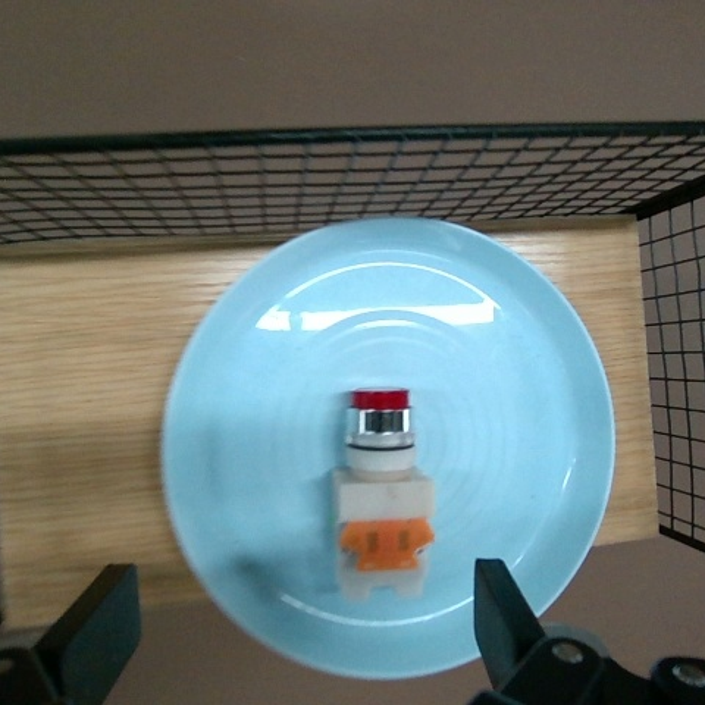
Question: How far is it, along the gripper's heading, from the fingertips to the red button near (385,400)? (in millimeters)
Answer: approx. 75 millimeters

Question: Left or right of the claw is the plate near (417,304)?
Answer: right

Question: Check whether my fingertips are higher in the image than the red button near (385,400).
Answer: no

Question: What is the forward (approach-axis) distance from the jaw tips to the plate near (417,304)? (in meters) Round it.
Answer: approx. 0.09 meters

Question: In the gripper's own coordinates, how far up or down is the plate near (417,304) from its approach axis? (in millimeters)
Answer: 78 millimeters up

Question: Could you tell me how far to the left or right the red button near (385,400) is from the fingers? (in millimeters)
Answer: 27 millimeters to the right

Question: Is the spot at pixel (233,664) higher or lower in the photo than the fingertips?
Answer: lower

